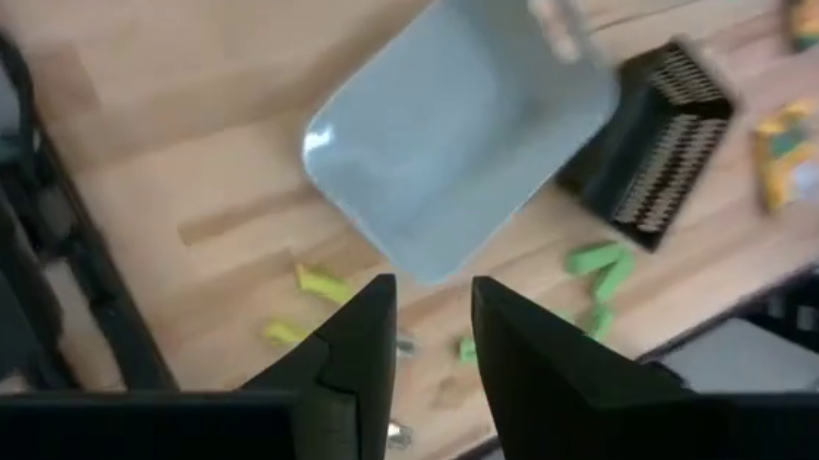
**Question:** How far apart sideways are the gripper tips and the green Ticonderoga eraser at (590, 257), and in what direction? Use millimetres.
**Answer:** right 173 mm

**Question:** In the direction the fingers point, how far is the green Ticonderoga eraser at (590, 257) ahead of the jaws? Use millimetres.
**Answer:** approx. 302 mm

